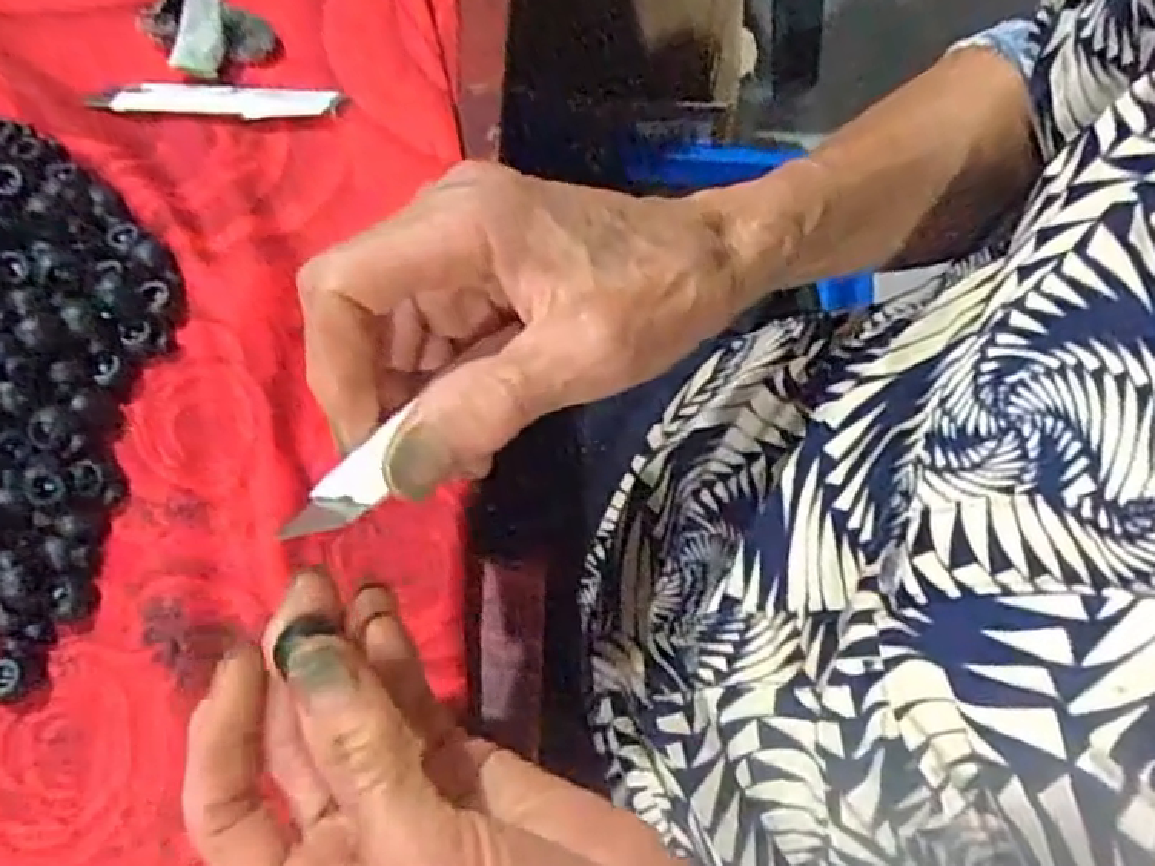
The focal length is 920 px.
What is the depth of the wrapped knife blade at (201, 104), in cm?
38.5
